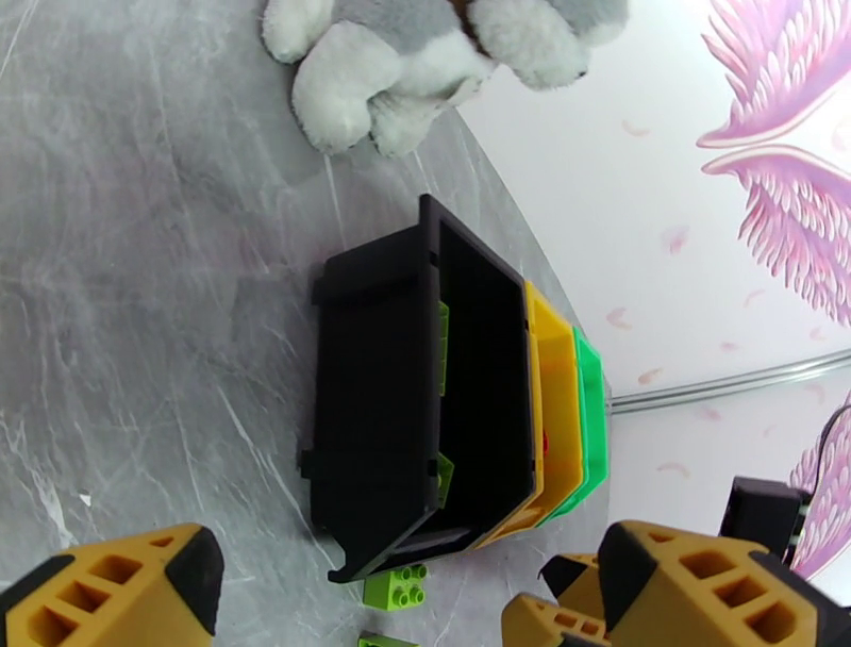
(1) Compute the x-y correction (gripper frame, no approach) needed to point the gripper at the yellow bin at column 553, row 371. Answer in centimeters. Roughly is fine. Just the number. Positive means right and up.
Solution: (12, -12)
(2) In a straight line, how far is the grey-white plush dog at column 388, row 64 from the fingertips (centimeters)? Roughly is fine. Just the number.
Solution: 24
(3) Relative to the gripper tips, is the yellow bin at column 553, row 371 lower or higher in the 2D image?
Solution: Higher.
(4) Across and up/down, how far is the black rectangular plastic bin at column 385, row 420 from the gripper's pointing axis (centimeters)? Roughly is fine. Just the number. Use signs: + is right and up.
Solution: (-1, -4)
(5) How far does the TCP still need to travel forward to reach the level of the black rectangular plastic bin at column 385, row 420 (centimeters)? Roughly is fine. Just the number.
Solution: 9
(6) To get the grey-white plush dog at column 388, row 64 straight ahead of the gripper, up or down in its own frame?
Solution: up
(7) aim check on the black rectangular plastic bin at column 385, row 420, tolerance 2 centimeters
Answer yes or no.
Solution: No.
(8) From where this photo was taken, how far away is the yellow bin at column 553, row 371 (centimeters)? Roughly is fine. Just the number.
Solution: 38
